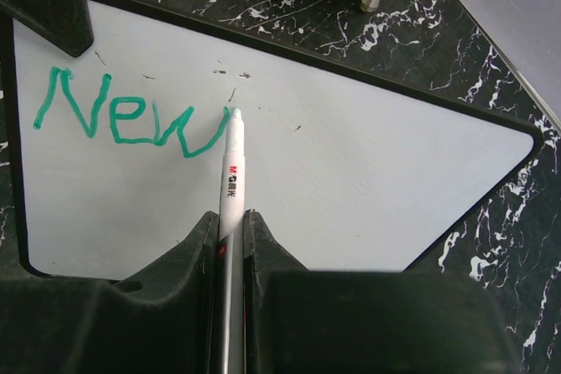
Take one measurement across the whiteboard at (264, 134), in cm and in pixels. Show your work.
Actual size ≈ 27.7 cm
Opposite edges: (11, 142), (513, 127)
Size in pixels = √((513 - 11)² + (142 - 127)²) = 502 px
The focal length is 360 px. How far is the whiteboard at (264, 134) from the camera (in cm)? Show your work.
Depth = focal length · actual size / size in pixels = 360 · 27.7 / 502 = 19.9 cm
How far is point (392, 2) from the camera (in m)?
0.468
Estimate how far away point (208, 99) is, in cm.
17.7
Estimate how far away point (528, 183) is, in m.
0.512
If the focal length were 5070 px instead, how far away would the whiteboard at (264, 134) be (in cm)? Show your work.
Depth = focal length · actual size / size in pixels = 5070 · 27.7 / 502 = 279.8 cm
